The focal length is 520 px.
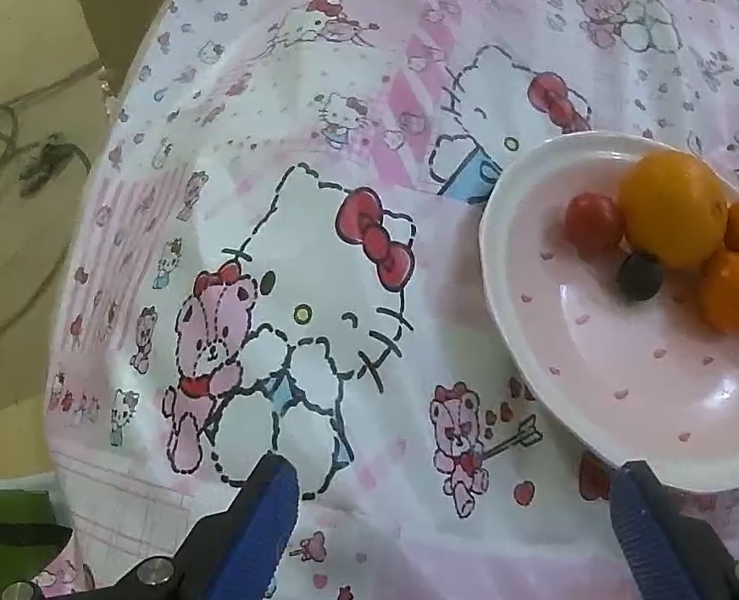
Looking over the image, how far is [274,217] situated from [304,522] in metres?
0.12

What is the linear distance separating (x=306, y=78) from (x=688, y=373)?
0.809 ft

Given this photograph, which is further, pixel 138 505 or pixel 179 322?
pixel 179 322

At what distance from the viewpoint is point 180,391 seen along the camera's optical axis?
0.20 m

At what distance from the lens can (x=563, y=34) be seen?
0.32 meters

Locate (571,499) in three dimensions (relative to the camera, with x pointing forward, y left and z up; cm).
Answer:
(19.0, -8.1, -8.2)

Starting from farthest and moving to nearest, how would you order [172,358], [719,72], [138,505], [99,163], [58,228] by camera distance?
1. [58,228]
2. [719,72]
3. [99,163]
4. [172,358]
5. [138,505]

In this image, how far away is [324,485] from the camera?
0.18m

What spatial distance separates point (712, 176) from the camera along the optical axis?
215 millimetres

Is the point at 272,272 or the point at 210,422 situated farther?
the point at 272,272

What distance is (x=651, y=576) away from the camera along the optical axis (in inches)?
2.99

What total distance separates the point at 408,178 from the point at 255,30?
0.16 meters

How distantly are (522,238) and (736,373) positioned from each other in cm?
13.4

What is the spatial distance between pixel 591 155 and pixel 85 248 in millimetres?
285

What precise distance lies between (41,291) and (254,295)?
2.524 ft

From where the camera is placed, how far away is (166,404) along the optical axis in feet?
0.64

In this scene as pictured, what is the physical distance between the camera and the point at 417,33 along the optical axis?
28.3cm

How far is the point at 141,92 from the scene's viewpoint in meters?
0.29

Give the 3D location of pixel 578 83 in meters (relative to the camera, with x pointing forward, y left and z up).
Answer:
(0.296, -0.129, 0.142)

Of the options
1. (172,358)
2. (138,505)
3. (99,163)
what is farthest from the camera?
(99,163)

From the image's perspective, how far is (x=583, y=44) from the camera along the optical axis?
1.029ft

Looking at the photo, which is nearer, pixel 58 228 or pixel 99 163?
pixel 99 163

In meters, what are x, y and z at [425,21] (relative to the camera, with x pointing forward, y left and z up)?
(0.290, -0.028, 0.172)
